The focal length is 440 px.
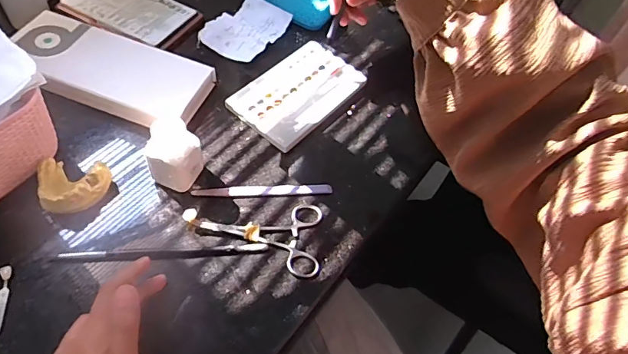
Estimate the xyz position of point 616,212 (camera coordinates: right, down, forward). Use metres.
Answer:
(0.173, 0.020, 0.249)

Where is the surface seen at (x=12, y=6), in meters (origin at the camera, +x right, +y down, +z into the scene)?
(-0.372, -0.211, 0.545)

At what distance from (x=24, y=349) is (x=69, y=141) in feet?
0.685

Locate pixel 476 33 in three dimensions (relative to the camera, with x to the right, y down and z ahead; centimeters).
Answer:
(9.9, -8.7, 26.4)

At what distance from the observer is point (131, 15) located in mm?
560

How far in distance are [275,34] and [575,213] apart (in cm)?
44.7

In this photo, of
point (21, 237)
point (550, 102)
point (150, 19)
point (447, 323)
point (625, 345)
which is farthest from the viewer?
point (447, 323)

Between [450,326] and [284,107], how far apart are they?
0.770 meters

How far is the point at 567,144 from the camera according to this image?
27.3 cm

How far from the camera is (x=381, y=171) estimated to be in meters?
0.489

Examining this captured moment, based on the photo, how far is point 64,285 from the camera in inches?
14.74

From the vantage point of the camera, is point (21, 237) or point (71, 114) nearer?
point (21, 237)

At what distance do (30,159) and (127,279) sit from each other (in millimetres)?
168

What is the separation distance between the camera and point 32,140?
0.400m

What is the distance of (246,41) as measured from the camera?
0.570 metres

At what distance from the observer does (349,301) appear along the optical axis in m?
0.628

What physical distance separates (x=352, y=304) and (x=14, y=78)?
477 millimetres

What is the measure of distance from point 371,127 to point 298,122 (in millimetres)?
90

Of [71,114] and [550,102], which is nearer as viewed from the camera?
[550,102]

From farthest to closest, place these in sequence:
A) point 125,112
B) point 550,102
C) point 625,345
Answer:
point 125,112
point 550,102
point 625,345

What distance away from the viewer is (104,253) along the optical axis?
1.293 ft

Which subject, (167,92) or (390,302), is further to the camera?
(390,302)

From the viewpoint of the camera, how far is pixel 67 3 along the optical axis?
563 millimetres
